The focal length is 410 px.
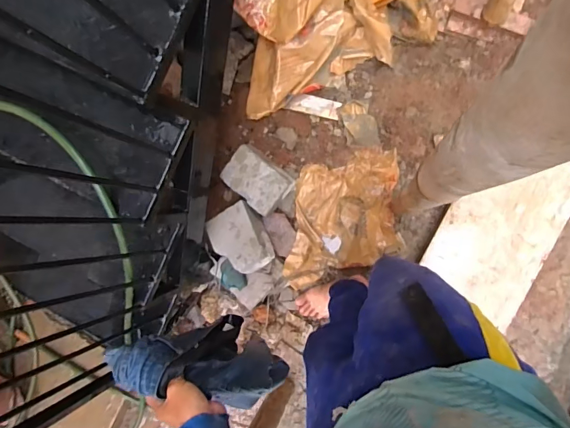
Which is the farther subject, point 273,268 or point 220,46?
point 273,268

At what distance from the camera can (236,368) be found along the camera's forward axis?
673mm

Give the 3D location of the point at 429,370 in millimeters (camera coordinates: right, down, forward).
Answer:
(145, 157, 413)

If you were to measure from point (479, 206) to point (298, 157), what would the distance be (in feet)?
1.881

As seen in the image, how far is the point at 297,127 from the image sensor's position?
4.322 ft

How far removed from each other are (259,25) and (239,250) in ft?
2.206

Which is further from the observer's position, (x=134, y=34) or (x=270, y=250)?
(x=270, y=250)

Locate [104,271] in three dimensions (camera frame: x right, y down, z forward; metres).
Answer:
(-0.462, 0.146, 1.048)

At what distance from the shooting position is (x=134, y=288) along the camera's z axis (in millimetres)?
1045

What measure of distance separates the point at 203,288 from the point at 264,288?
9.29 inches

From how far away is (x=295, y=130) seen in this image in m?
1.319

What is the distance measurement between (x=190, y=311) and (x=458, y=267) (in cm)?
91.0

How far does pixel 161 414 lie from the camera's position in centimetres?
57.1

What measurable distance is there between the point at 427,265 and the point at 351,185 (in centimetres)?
34.2

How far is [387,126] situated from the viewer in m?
1.318

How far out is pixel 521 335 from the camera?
1.245 m

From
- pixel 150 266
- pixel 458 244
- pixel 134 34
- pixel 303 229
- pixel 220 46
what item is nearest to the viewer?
pixel 134 34

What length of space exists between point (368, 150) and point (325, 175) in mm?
160

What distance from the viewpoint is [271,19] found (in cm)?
119.8

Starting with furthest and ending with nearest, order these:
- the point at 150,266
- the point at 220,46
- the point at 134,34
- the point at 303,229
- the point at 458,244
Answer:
the point at 303,229 > the point at 458,244 > the point at 150,266 > the point at 220,46 > the point at 134,34

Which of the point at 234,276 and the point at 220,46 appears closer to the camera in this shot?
the point at 220,46

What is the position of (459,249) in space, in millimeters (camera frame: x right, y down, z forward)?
(530, 109, 1244)

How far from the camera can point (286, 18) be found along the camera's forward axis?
1171 millimetres
